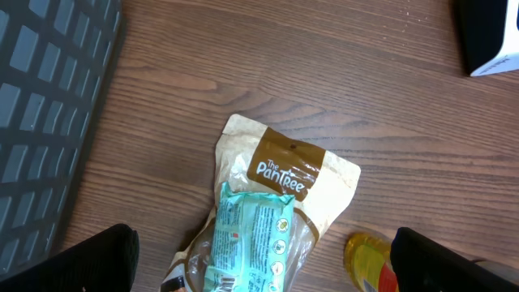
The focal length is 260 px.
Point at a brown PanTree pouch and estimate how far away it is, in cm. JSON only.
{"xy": [268, 162], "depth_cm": 27.0}
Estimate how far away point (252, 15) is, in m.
0.32
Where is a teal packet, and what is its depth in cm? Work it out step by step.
Position in the image: (249, 251)
Endpoints: (213, 236), (288, 246)
Size in the image = sqrt((288 - 213)^2 + (246 - 236)^2) = 76 px
Actual size ≈ 7.1 cm
Distance from the camera = focal length * actual size / size in the image = 260 * 7.1 / 76 = 24.3 cm
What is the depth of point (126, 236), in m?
0.09
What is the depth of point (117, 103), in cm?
30.0
